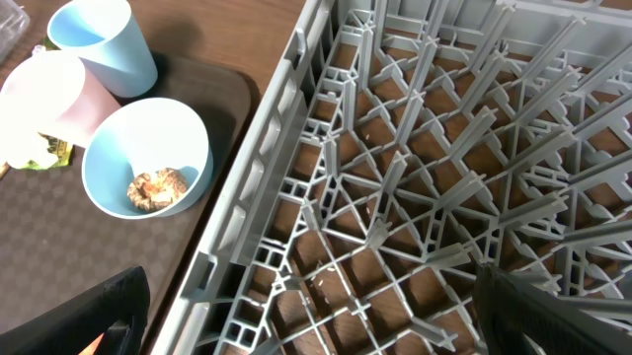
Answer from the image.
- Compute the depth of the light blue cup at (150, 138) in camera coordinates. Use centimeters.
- 33.1 centimeters
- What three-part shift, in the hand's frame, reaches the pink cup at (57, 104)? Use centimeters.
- 23.0 centimeters to the left; 1.2 centimeters up; 21.2 centimeters forward
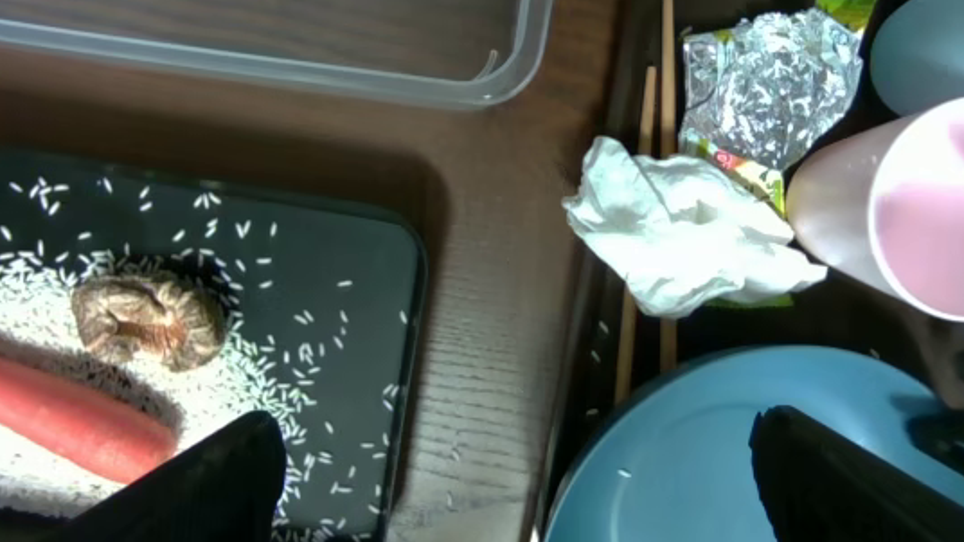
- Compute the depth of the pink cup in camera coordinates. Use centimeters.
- 22.9 centimeters
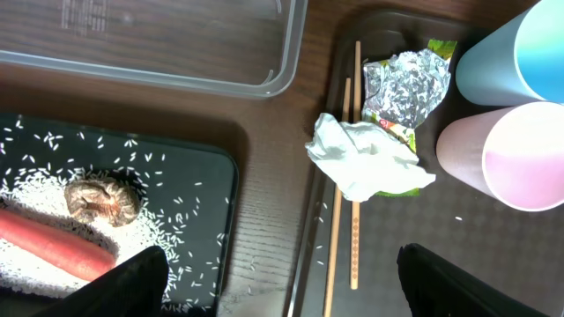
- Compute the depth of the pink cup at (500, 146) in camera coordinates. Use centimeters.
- 23.8 centimeters
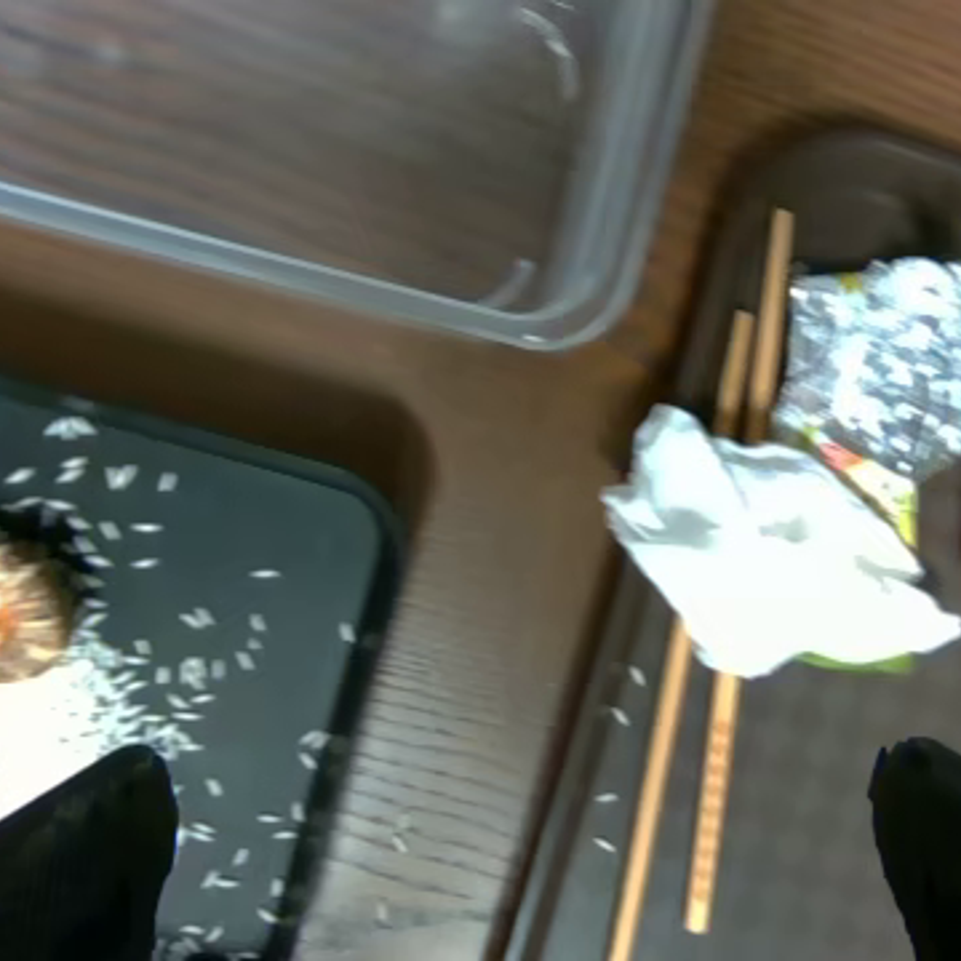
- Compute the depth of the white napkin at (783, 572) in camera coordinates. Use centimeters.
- 25.5 centimeters
